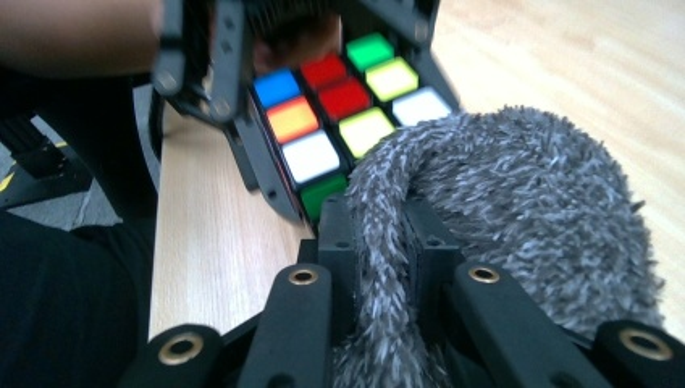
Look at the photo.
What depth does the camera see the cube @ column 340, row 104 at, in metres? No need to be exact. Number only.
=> 0.12
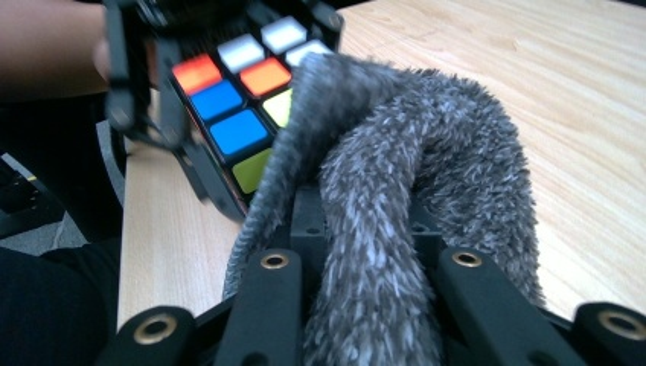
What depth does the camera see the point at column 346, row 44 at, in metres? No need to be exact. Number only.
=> 0.42
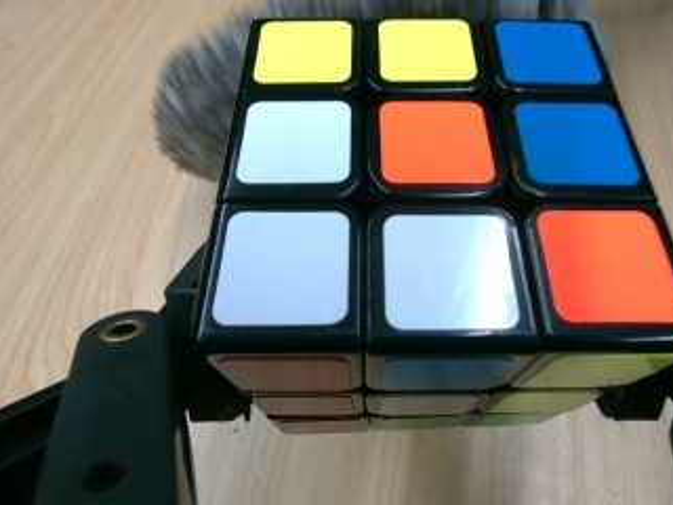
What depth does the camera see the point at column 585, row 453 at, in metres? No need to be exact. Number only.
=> 0.14
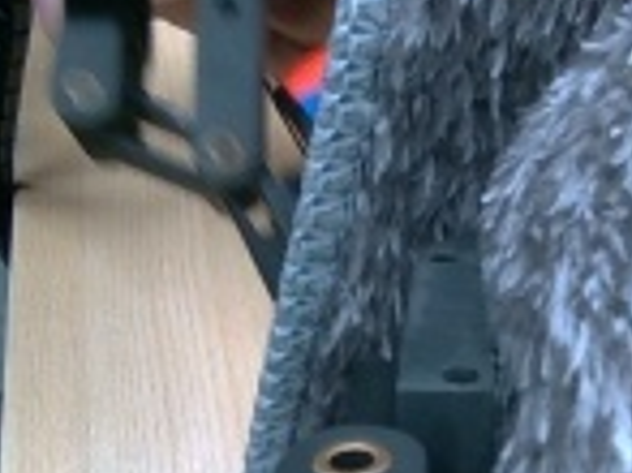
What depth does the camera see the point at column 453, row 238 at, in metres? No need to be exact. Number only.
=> 0.09
